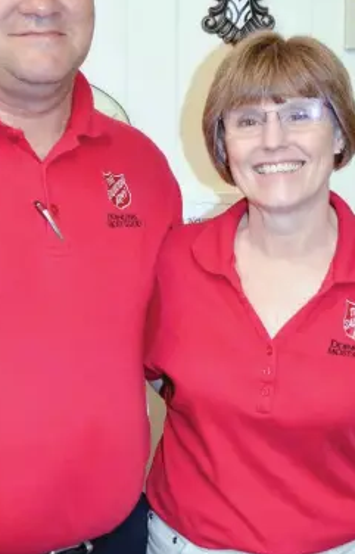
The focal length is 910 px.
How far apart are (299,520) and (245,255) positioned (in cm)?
37

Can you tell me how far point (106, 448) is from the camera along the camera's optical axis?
3.98 feet

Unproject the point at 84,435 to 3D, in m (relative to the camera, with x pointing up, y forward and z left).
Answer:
(-0.21, 1.18, 0.12)

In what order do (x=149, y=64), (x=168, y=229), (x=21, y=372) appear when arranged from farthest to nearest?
(x=149, y=64)
(x=168, y=229)
(x=21, y=372)

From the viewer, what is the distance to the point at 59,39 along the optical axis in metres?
1.19

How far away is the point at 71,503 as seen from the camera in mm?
1184

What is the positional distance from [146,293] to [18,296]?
0.21 m

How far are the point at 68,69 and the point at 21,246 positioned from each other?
0.25 meters

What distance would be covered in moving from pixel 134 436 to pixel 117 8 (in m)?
0.95

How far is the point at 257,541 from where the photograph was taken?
3.97 ft

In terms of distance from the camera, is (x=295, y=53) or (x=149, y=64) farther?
(x=149, y=64)

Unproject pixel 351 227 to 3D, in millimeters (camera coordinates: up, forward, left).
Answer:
(69, 1297, -244)

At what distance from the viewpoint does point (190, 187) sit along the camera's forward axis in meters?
1.90

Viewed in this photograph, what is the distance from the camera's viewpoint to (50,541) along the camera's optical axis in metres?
1.18

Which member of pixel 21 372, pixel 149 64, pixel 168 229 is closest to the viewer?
pixel 21 372

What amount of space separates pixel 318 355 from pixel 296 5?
3.08ft

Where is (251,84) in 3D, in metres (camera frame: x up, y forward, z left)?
(0.26, 1.23, -0.10)

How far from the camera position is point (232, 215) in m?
1.36

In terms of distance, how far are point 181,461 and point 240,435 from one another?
0.39 feet

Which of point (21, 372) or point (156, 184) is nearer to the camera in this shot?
point (21, 372)

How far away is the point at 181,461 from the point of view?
129 centimetres

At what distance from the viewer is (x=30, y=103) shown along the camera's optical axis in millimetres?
1225

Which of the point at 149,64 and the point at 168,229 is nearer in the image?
the point at 168,229
